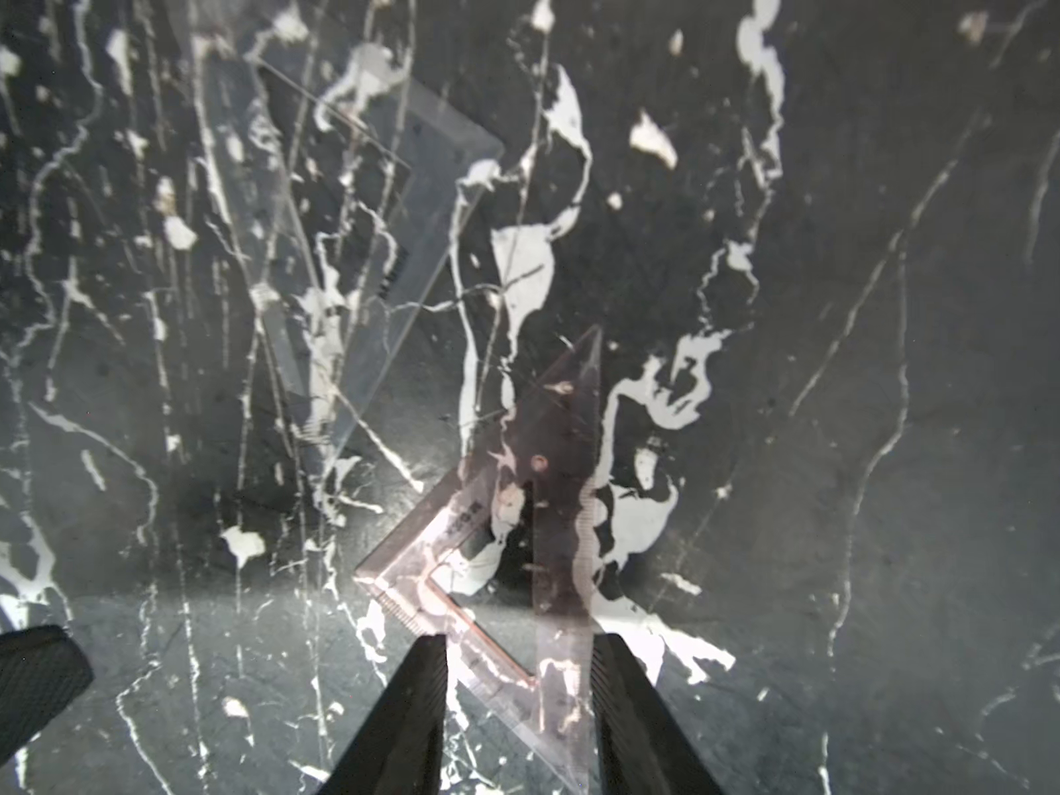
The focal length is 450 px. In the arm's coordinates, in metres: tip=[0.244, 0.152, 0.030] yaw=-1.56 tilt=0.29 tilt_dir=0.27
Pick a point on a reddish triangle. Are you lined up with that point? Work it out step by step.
Reddish triangle: at (558, 495)
Where the gripper would land: (547, 594)
Error right in the image: about 0.002 m
Error up in the image: about 0.026 m
Image right, in the arm's axes = (cos(yaw), sin(yaw)) = (cos(-1.56), sin(-1.56)) = (0.011, -1.000)
Image up, in the arm's axes = (-sin(yaw), cos(yaw)) = (1.000, 0.011)
Move = error right * image right + error up * image up = 0.002 * (0.011, -1.000) + 0.026 * (1.000, 0.011) = (0.026, -0.002) m
Target = tip + move = (0.244, 0.152) + (0.026, -0.002) = (0.270, 0.150) m
Length of the move = sqrt(0.026^2 + (-0.002)^2) = 0.026 m
Lined up (within 0.02 m)? 0.026 >= 0.02, so no
